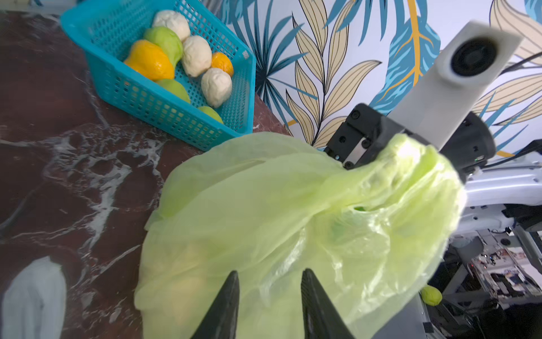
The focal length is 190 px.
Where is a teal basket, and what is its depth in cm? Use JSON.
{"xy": [104, 25], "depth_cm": 27.3}
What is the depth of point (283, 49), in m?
0.625
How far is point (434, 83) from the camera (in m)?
0.143
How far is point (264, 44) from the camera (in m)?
0.638
